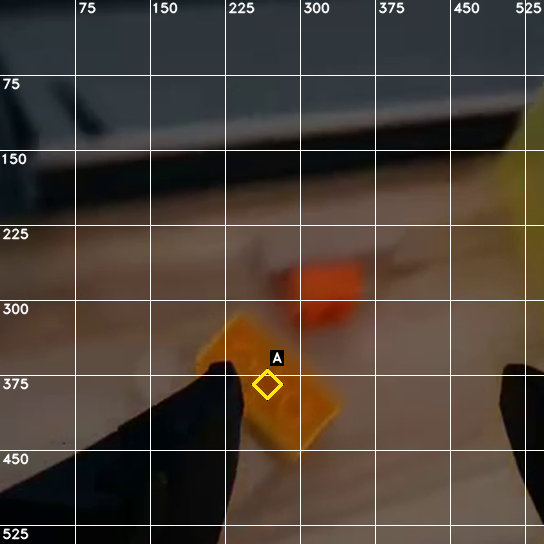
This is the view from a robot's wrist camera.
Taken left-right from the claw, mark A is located 1.6in to the left.
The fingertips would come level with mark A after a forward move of 4.6in.
